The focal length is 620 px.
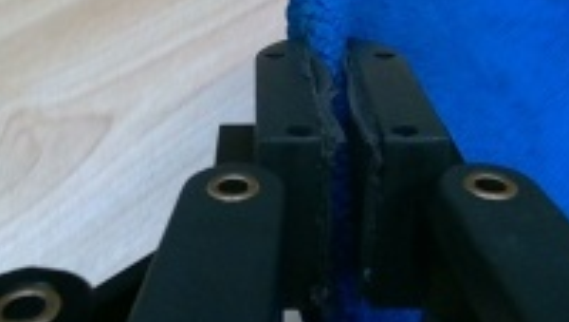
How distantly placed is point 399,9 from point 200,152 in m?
0.066

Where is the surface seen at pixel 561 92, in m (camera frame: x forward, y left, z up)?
(0.164, -0.074, 0.018)

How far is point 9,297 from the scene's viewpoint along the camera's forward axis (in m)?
0.064

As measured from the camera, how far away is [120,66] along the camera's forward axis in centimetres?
17.4

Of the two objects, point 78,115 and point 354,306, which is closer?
point 354,306

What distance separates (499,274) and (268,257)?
0.023m

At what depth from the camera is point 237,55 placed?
175mm

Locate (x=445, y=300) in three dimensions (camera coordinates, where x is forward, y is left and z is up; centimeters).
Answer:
(8.0, -2.0, -1.8)

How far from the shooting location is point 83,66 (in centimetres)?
17.4

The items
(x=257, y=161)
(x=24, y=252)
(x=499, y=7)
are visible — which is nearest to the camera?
(x=257, y=161)

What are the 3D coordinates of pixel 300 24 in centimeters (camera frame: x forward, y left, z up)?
(11.9, -0.3, 2.7)

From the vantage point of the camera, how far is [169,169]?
0.529ft

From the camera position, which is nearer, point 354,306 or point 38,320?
point 38,320

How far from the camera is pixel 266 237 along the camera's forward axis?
0.069 meters

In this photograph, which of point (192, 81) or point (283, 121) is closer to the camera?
point (283, 121)

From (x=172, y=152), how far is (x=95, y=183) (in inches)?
0.83

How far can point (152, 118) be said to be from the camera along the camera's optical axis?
6.58 inches

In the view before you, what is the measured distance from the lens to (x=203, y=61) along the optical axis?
174 millimetres

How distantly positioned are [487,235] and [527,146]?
97 millimetres

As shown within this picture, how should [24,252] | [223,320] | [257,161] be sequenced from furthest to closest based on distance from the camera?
1. [24,252]
2. [257,161]
3. [223,320]

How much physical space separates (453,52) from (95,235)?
106 mm

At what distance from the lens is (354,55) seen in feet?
0.364

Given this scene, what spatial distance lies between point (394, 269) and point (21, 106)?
0.404 ft
